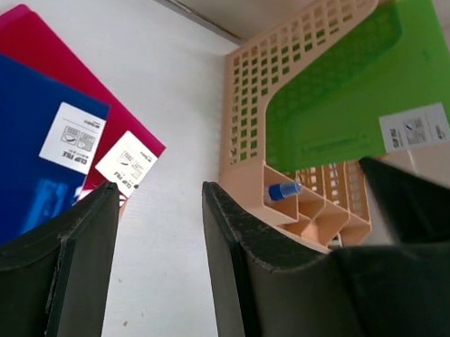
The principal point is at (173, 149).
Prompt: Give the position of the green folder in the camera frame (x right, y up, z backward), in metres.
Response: 0.306, 0.116, -0.493

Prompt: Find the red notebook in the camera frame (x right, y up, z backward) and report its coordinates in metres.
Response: -0.056, -0.002, -0.434

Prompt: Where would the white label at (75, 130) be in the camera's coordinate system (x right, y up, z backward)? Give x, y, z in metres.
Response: -0.107, 0.020, -0.386

